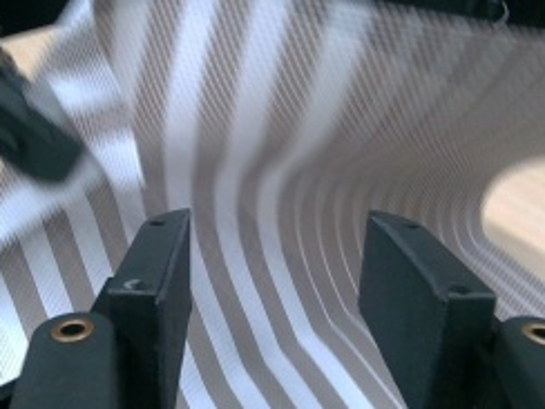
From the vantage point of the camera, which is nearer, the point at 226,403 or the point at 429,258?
the point at 429,258

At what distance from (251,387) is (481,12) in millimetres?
1706

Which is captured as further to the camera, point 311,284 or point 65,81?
point 311,284

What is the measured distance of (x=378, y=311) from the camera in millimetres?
93

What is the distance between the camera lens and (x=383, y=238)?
91 mm

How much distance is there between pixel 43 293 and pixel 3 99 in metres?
0.12

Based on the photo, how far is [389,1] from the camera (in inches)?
58.22

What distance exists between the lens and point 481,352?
0.230 ft

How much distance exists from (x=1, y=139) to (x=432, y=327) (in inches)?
6.25

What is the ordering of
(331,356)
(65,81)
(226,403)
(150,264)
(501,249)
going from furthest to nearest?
(501,249) → (331,356) → (226,403) → (65,81) → (150,264)

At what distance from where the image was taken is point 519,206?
36.3 centimetres

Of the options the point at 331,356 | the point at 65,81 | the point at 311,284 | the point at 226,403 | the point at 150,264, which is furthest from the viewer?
the point at 311,284

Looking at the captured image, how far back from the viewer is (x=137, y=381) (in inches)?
2.64

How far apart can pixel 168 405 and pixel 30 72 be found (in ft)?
1.48

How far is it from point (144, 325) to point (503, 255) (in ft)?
1.02

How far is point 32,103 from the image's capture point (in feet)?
0.56

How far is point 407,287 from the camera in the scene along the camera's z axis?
82mm

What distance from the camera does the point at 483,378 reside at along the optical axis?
2.73 inches

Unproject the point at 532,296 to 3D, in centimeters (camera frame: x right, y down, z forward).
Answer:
(15.5, 5.5, 30.5)

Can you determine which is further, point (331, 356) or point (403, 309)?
point (331, 356)

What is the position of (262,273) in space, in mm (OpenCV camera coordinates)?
(-6, 39, 275)

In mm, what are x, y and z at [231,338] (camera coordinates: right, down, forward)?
(-23, 72, 257)

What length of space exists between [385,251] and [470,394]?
1.09 inches
